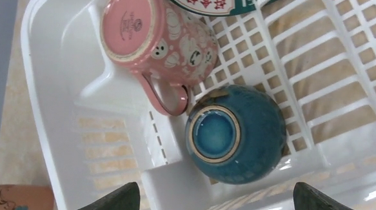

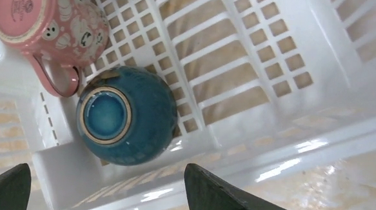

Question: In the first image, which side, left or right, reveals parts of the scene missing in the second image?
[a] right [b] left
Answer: [b] left

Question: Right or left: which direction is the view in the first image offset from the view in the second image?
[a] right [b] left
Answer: [b] left

